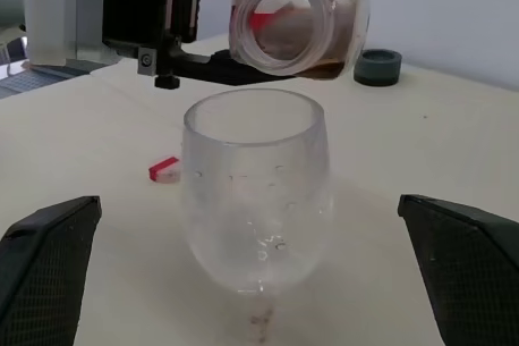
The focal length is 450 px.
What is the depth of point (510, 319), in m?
0.067
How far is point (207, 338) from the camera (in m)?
0.300
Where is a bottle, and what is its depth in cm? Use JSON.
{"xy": [307, 42], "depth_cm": 18.9}
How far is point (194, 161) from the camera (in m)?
0.183
